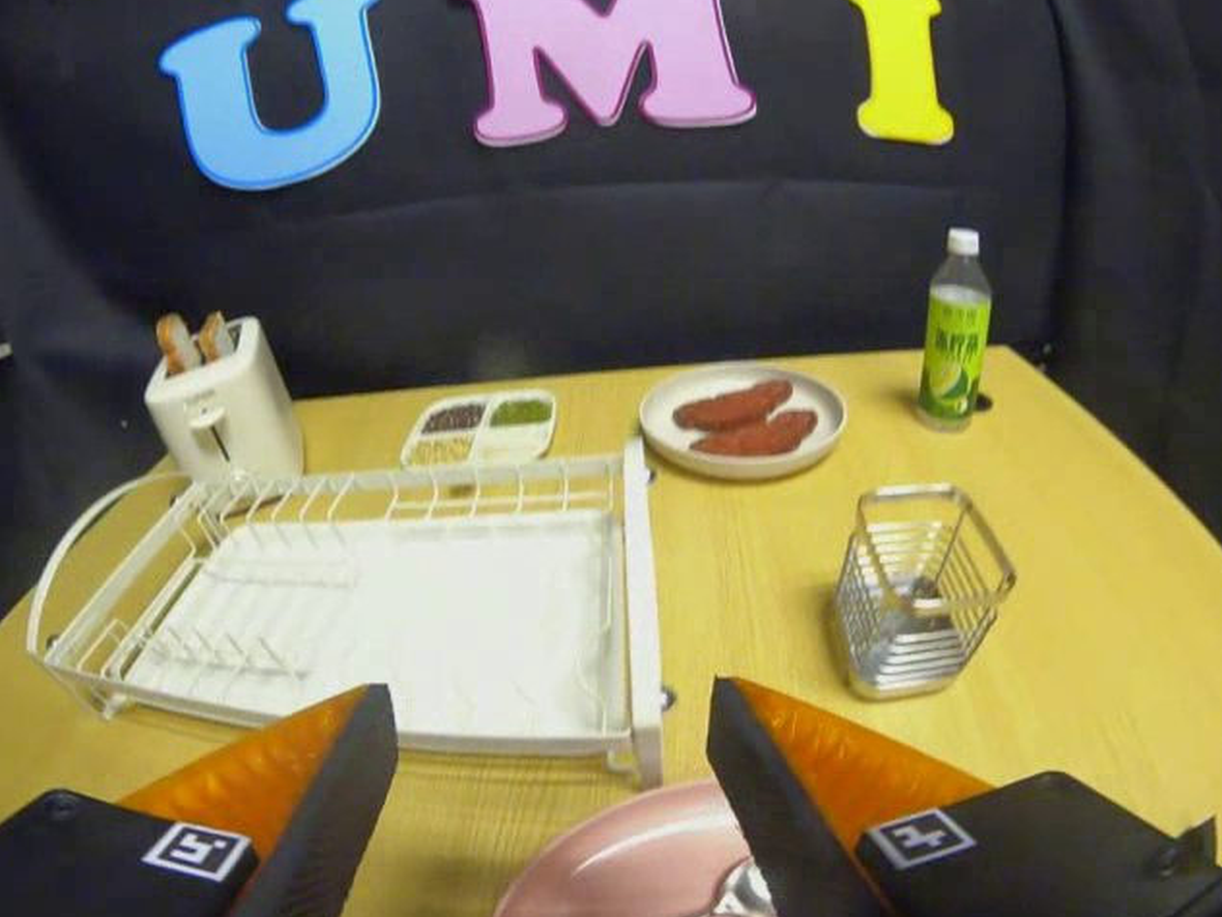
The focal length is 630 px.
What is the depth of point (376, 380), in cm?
83.0
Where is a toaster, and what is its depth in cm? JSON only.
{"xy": [225, 403], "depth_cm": 52.9}
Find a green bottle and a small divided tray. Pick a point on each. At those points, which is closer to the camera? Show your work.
Green bottle: at (954, 331), depth ≈ 49.0 cm
Small divided tray: at (480, 426), depth ≈ 65.7 cm
Depths: 49.0 < 65.7
Closer to the camera: green bottle
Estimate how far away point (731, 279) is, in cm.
75.6
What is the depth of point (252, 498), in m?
0.576
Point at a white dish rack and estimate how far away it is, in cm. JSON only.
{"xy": [385, 602], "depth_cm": 44.2}
